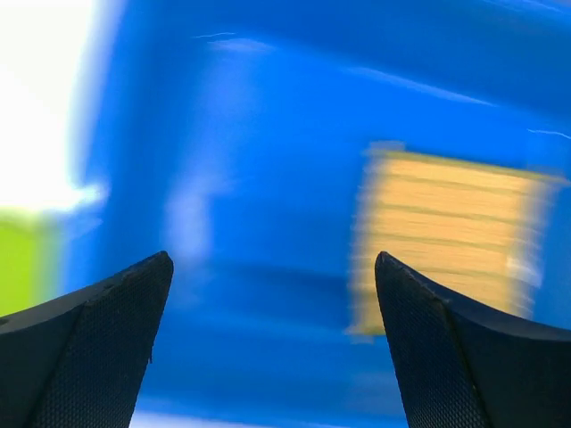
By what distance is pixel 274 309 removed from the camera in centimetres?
39.5

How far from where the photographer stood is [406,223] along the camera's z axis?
0.400 m

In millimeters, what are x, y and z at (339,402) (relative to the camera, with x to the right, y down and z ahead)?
(45, 156, 292)

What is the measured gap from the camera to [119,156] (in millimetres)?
255

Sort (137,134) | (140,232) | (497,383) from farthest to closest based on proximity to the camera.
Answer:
(140,232), (137,134), (497,383)

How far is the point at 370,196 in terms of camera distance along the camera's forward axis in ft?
1.308

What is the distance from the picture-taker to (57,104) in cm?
36.8

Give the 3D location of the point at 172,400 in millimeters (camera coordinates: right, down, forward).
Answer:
(-81, 132, 251)

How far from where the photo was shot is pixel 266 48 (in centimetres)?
37.5

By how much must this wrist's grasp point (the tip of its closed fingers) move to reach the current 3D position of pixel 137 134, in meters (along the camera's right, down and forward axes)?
(-0.110, -0.082, 0.124)

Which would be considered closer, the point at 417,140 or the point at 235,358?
the point at 235,358

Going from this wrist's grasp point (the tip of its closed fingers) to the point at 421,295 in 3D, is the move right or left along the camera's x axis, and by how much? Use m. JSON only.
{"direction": "right", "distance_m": 0.044}

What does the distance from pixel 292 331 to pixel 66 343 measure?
1.105 ft

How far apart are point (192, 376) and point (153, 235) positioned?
0.440 ft

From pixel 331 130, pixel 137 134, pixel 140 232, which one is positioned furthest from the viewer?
pixel 331 130

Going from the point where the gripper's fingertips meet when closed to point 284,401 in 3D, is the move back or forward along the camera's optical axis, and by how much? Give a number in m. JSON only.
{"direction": "forward", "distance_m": 0.125}

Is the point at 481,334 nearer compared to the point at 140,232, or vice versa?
the point at 481,334

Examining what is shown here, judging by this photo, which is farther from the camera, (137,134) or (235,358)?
(235,358)

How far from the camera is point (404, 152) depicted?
0.400m

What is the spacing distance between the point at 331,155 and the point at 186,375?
0.862 feet

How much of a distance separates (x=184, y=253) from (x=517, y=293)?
391 mm

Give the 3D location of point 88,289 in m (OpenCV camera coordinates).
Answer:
(-0.057, 0.021, 0.100)

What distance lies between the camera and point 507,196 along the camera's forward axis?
409mm

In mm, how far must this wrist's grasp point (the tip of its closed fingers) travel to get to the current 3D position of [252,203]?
244

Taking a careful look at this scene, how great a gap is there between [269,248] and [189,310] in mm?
109

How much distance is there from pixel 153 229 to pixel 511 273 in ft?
1.333

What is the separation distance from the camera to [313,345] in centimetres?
38.4
